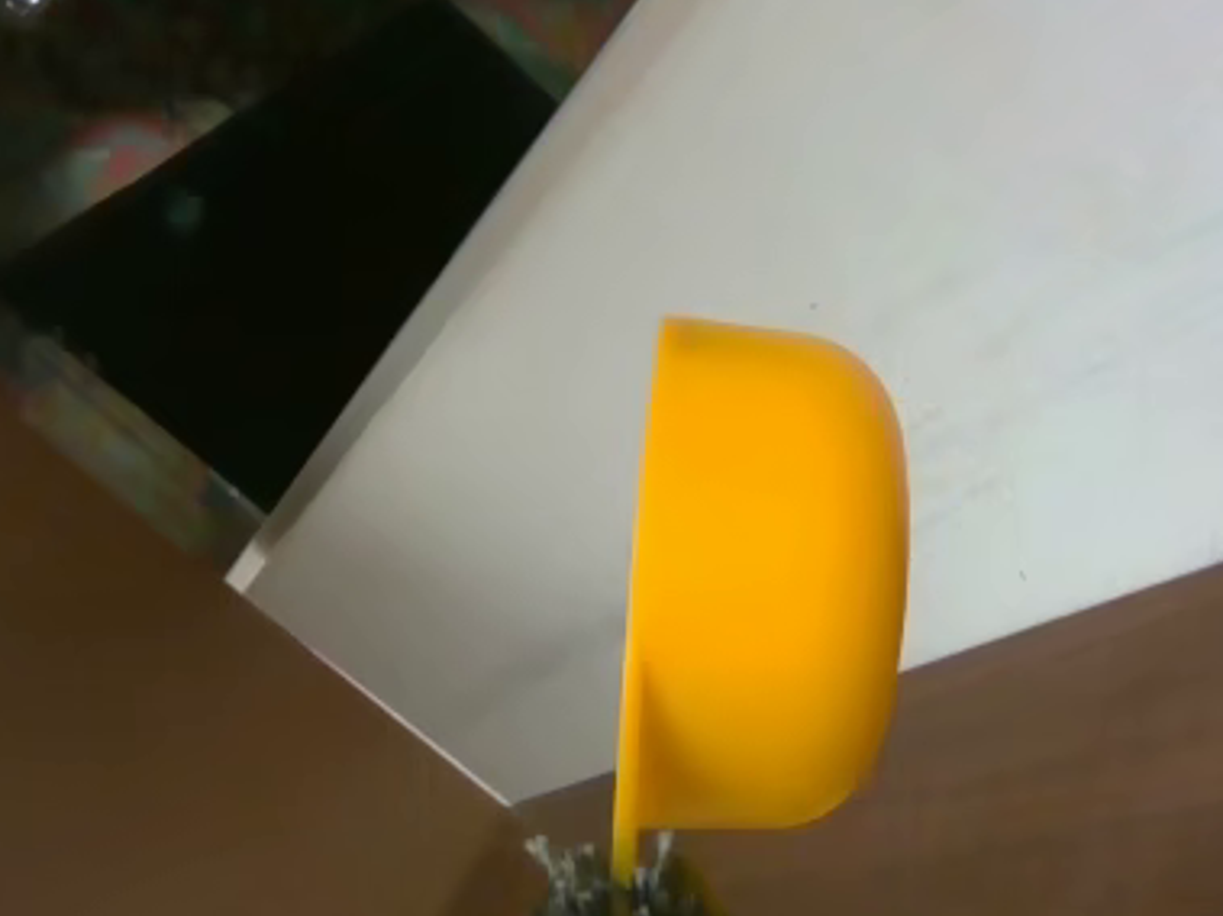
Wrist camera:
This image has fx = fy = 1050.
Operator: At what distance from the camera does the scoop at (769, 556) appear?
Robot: 103 millimeters
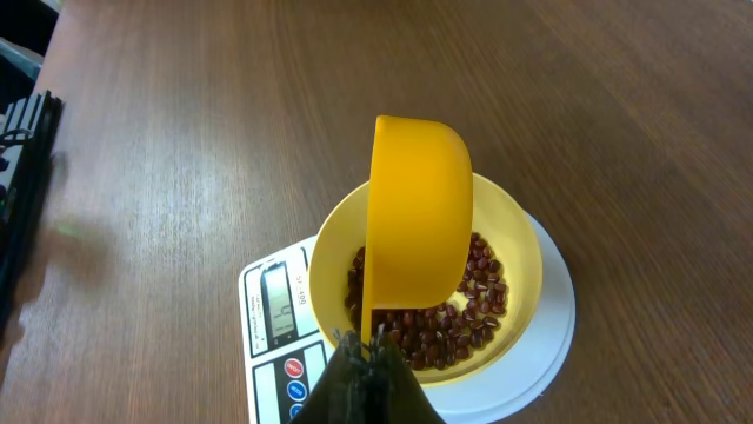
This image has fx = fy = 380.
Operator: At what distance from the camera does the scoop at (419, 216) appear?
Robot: 101 millimeters
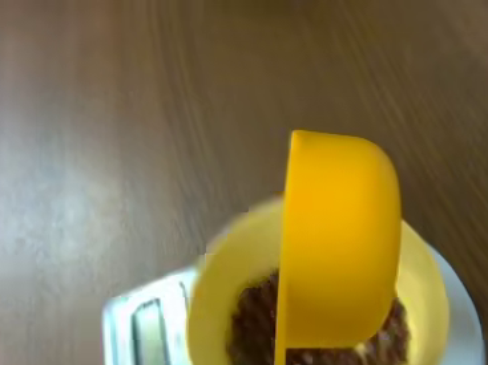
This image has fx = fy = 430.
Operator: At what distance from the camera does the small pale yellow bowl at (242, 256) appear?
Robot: 231 millimeters
